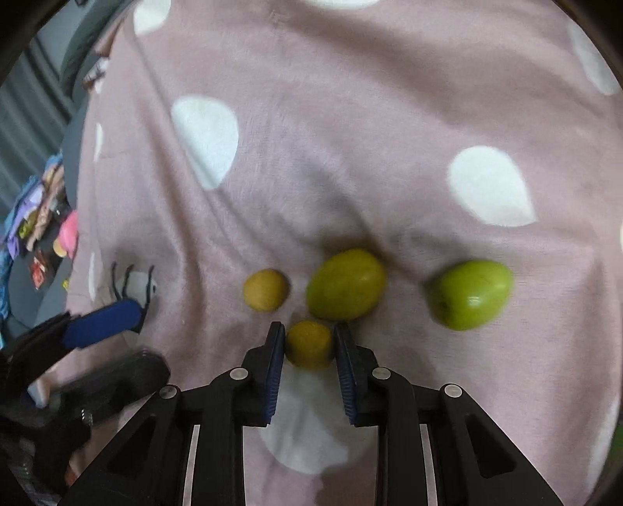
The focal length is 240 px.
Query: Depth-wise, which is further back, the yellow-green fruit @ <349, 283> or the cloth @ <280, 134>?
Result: the cloth
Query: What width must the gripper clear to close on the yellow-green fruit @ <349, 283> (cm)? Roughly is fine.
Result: 4 cm
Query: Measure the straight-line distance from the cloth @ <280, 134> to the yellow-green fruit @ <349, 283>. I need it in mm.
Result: 107 mm
